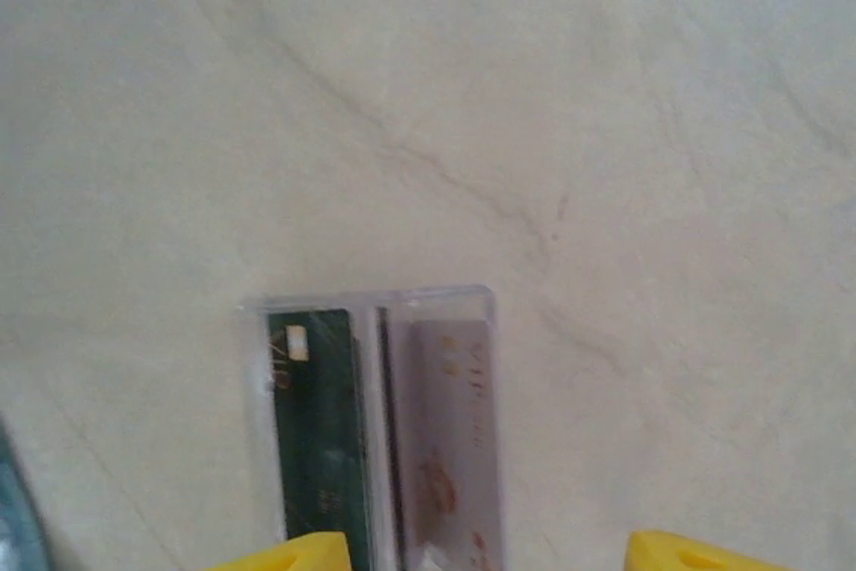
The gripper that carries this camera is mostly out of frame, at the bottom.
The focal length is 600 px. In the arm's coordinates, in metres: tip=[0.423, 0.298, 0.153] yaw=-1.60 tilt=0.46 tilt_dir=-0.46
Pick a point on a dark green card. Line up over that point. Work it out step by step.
Dark green card: at (314, 352)
Where the gripper would land: (418, 431)
Gap right in the image ≈ -0.033 m
Gap up in the image ≈ 0.028 m
Image right, in the arm's axes = (cos(yaw), sin(yaw)) = (cos(-1.60), sin(-1.60)) = (-0.029, -1.000)
Image up, in the arm's axes = (-sin(yaw), cos(yaw)) = (1.000, -0.029)
Move = gap right × image right + gap up × image up = -0.033 × (-0.029, -1.000) + 0.028 × (1.000, -0.029) = (0.029, 0.032) m
New position = tip + move = (0.423, 0.298) + (0.029, 0.032) = (0.452, 0.330) m
Length of the move = √(0.029² + 0.032²) = 0.043 m
Lined up to begin with (within 0.02 m)? 0.043 ≥ 0.02, so no
